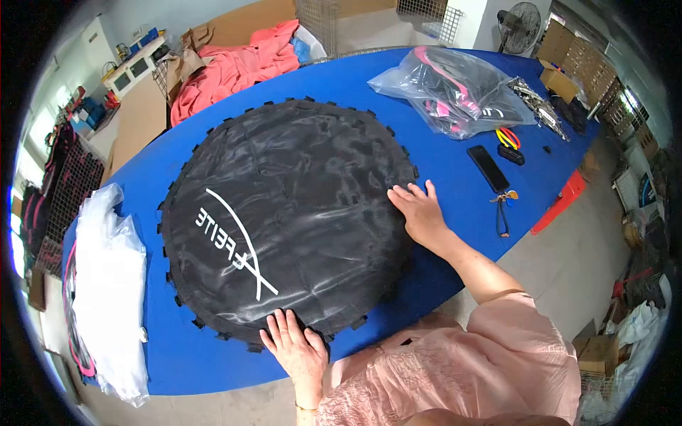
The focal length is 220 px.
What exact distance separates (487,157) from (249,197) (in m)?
0.716

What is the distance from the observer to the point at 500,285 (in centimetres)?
33.0

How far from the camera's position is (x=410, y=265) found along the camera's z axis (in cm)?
45.8

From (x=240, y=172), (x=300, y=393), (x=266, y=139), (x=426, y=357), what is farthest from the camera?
(x=266, y=139)

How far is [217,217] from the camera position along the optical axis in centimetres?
50.1

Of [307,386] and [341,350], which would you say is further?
[341,350]

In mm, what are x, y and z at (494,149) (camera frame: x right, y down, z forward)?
(492, -210, 601)

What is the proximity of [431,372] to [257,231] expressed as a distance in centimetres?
45.7

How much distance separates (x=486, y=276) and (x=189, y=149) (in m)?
0.925

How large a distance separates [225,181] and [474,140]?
786 millimetres

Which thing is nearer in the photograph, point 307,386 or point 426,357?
point 426,357

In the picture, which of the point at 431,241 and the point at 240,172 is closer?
the point at 431,241

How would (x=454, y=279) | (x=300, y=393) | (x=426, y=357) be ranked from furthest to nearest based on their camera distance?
(x=454, y=279) > (x=300, y=393) > (x=426, y=357)

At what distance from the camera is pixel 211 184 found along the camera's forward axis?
1.787 ft

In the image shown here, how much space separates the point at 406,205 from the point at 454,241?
13.2 cm

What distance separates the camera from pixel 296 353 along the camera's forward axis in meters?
0.336

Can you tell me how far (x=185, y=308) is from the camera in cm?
38.5

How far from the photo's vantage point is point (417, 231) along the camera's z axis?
0.428 metres

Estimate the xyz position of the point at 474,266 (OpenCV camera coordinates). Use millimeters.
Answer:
(239, 106, 359)

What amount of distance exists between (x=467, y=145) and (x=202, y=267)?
832 mm

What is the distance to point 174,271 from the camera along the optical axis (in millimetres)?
422

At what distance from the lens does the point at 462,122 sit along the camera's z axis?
0.552 meters

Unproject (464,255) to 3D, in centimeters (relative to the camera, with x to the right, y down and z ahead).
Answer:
(22.6, 8.6, 38.0)
